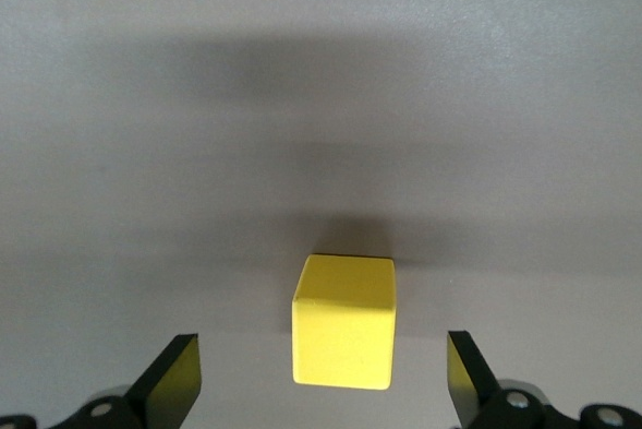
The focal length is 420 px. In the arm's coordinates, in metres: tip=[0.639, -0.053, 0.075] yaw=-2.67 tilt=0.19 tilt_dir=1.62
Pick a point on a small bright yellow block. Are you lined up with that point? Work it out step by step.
Small bright yellow block: pixel (344, 307)
Going straight down, the gripper lands at: (339, 260)
Gap right in the picture: about 0.006 m
Gap up in the picture: about -0.006 m
Picture right, in the arm's axes = (cos(yaw), sin(yaw)) = (cos(-2.67), sin(-2.67)) = (-0.891, -0.454)
Picture up, in the arm's axes = (-sin(yaw), cos(yaw)) = (0.454, -0.891)
Move = gap right * picture right + gap up * picture up = 0.006 * (-0.891, -0.454) + (-0.006) * (0.454, -0.891) = (-0.008, 0.003) m
Target = tip + move = (0.639, -0.053) + (-0.008, 0.003) = (0.631, -0.050) m
Distance to move = sqrt((-0.008)^2 + 0.003^2) = 0.009 m
Lined up (within 0.02 m)? 0.009 < 0.02, so yes
